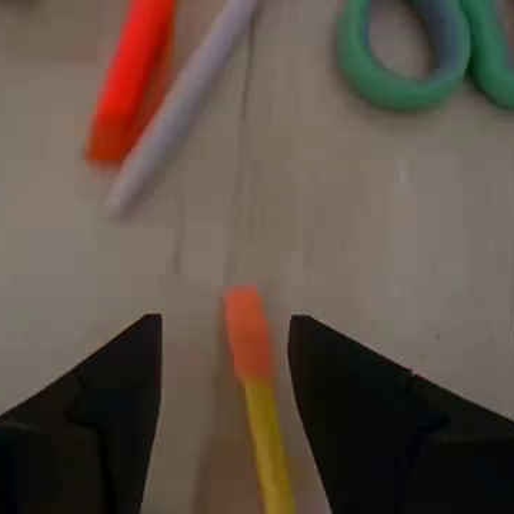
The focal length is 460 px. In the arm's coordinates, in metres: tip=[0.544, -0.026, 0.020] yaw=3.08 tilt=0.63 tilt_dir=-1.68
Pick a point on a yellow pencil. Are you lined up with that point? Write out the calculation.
Yellow pencil: pixel (257, 400)
Spot straight below the gripper: (226, 348)
Gap right in the image ≈ 0.008 m
Gap up in the image ≈ -0.013 m
Image right, in the arm's axes = (cos(yaw), sin(yaw)) = (cos(3.08), sin(3.08)) = (-0.998, 0.062)
Image up, in the arm's axes = (-sin(yaw), cos(yaw)) = (-0.062, -0.998)
Move = gap right · image right + gap up · image up = 0.008 · (-0.998, 0.062) + (-0.013) · (-0.062, -0.998) = (-0.007, 0.013) m
New position = tip + move = (0.544, -0.026) + (-0.007, 0.013) = (0.537, -0.013) m
Distance to move = √((-0.007)² + 0.013²) = 0.015 m
Lined up (within 0.02 m)? 0.015 < 0.02, so yes
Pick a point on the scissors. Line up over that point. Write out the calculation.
Scissors: pixel (453, 57)
Spot straight below the gripper: (226, 348)
Gap right in the image ≈ 0.073 m
Gap up in the image ≈ 0.091 m
Image right, in the arm's axes = (cos(yaw), sin(yaw)) = (cos(3.08), sin(3.08)) = (-0.998, 0.062)
Image up, in the arm's axes = (-sin(yaw), cos(yaw)) = (-0.062, -0.998)
Move = gap right · image right + gap up · image up = 0.073 · (-0.998, 0.062) + 0.091 · (-0.062, -0.998) = (-0.078, -0.086) m
New position = tip + move = (0.544, -0.026) + (-0.078, -0.086) = (0.466, -0.112) m
Distance to move = √((-0.078)² + (-0.086)²) = 0.116 m
Lined up already (within 0.02 m)? 0.116 ≥ 0.02, so no
